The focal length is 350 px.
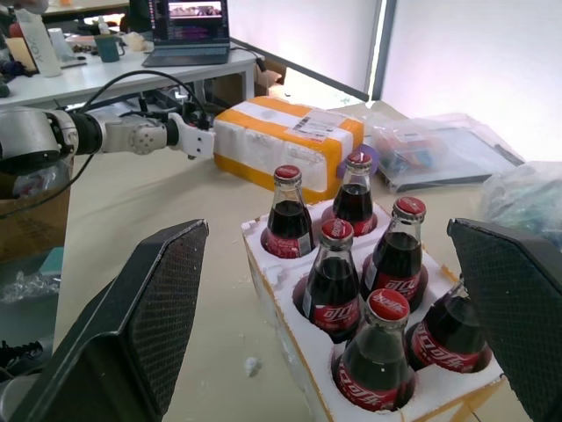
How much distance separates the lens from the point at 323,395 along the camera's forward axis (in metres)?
0.262

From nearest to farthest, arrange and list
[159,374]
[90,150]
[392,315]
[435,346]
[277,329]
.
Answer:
[159,374] → [392,315] → [435,346] → [277,329] → [90,150]

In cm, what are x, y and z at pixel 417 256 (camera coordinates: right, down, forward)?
(12.9, 4.2, 31.8)

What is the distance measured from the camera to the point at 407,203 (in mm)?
303

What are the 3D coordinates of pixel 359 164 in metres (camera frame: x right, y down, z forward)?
(0.087, -0.048, 0.368)

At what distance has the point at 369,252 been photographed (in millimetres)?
382

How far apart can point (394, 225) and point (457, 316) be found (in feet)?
0.294

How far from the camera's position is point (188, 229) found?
0.298 ft

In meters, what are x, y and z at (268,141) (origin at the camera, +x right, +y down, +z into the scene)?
(-0.016, -0.116, 0.588)

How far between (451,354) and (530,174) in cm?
42.9

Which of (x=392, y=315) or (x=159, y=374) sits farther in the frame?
(x=392, y=315)

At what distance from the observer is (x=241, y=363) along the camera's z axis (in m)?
0.381

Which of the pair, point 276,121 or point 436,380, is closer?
point 436,380

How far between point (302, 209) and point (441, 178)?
39.2 centimetres

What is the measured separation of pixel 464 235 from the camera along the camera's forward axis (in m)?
0.094

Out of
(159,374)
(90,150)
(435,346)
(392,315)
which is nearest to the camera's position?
(159,374)

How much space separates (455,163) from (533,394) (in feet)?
2.273

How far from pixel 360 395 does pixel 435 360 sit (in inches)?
2.86

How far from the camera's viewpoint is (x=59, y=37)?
1.357 metres

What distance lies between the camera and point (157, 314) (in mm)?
67

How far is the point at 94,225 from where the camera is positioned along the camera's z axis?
0.559 m

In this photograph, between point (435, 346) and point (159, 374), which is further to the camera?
point (435, 346)

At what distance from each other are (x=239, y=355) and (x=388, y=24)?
41.03 inches
